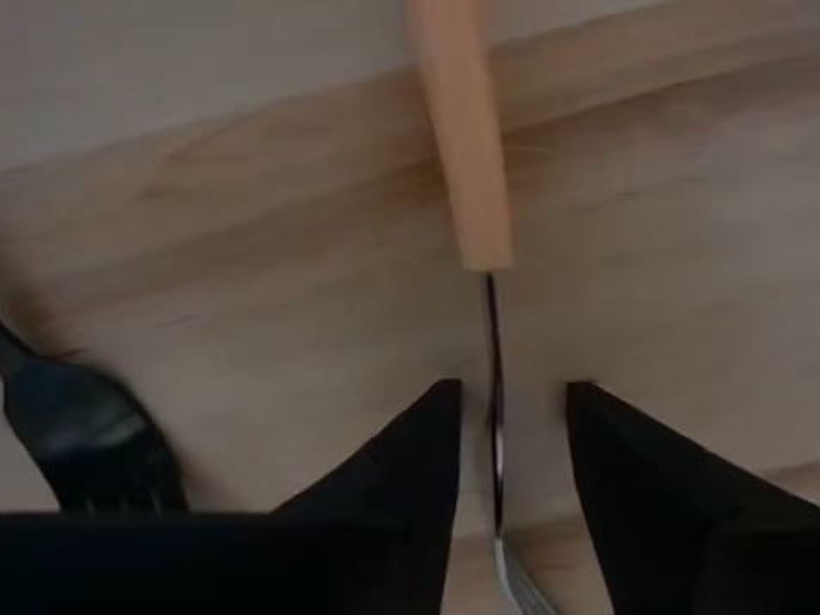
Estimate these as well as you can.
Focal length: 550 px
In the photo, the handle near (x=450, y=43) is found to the left of the gripper.
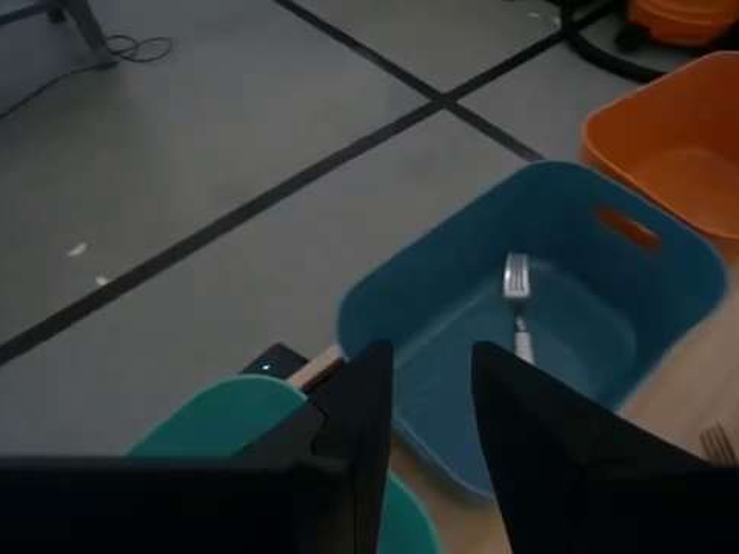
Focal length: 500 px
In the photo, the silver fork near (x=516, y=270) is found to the right of the gripper.
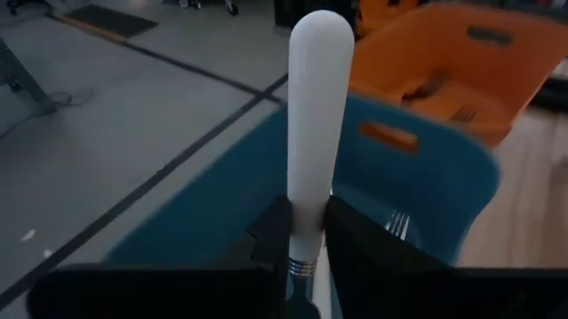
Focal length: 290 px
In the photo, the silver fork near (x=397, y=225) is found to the right of the gripper.
